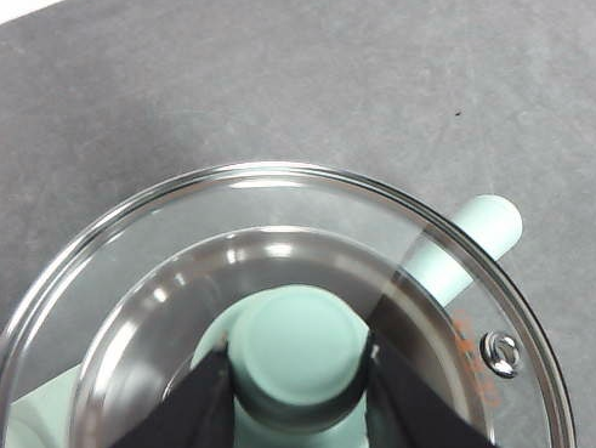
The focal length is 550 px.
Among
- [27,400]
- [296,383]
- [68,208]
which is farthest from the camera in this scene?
[68,208]

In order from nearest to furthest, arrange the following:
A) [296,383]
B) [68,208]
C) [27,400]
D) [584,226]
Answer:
[296,383] → [27,400] → [68,208] → [584,226]

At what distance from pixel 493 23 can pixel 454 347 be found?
441 millimetres

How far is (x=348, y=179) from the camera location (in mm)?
189

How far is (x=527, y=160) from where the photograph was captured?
0.45 metres

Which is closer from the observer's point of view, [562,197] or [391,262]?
[391,262]

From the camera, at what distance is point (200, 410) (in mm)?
91

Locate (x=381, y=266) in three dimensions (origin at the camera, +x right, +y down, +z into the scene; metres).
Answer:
(0.028, 0.014, 0.184)

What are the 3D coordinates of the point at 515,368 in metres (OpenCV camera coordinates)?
(0.064, 0.043, 0.164)

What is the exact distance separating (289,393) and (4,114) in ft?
1.33

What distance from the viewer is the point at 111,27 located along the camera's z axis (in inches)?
18.64

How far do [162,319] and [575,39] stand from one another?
0.51 metres

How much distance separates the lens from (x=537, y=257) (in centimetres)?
41.1

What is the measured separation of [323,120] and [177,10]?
17.0cm

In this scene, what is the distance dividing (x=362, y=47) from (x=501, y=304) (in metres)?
0.37

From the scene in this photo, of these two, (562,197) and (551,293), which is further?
(562,197)

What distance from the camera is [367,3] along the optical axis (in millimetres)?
520

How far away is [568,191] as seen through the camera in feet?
1.45

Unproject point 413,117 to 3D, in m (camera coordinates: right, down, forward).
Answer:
(0.096, -0.090, 0.461)

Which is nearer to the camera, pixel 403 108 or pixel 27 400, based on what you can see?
pixel 27 400

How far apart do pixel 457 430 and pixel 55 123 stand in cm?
41.5

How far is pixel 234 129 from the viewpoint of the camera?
0.44 m

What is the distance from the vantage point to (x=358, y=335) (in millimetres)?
112
